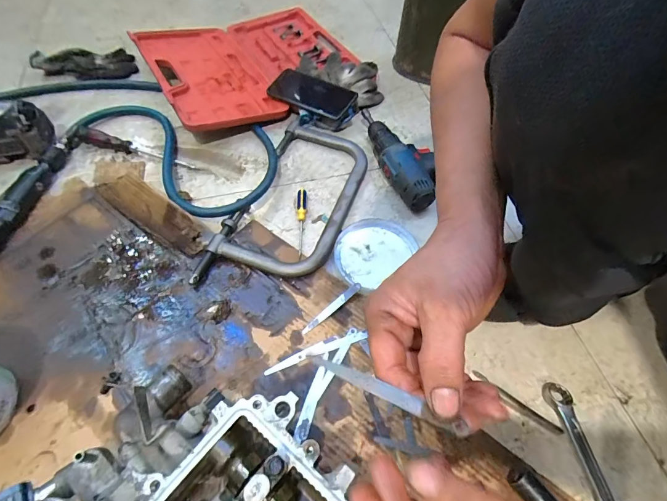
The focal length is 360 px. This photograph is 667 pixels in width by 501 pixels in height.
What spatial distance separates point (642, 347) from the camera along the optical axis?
46.9cm

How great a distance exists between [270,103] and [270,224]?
0.858 feet

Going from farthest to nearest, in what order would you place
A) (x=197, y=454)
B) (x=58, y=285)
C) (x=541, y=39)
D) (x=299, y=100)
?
(x=299, y=100), (x=58, y=285), (x=197, y=454), (x=541, y=39)

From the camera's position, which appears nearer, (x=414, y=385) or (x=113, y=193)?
(x=414, y=385)

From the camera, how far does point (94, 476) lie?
0.32 metres

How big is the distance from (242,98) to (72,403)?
0.55 metres

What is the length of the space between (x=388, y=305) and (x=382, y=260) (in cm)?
29.2

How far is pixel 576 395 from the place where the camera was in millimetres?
437

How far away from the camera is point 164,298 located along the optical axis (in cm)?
47.7

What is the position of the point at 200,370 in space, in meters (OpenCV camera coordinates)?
(-0.161, 0.145, 0.432)

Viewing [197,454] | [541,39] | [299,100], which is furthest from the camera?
[299,100]

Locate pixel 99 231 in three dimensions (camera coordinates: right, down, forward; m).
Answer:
(-0.349, -0.029, 0.528)

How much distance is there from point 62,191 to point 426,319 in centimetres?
62.1

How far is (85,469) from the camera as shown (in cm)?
31.6

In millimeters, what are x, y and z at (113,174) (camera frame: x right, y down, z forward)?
(-364, -126, 583)

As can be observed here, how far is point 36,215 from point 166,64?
366 millimetres

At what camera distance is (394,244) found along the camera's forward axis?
1.758 feet

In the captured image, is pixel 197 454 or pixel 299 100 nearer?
pixel 197 454

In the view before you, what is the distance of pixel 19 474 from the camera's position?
0.36 meters

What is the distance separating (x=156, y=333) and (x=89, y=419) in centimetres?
11.0

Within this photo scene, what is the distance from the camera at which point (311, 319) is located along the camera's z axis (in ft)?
1.54

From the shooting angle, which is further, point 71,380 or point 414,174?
point 414,174

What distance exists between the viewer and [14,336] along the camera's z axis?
441 millimetres
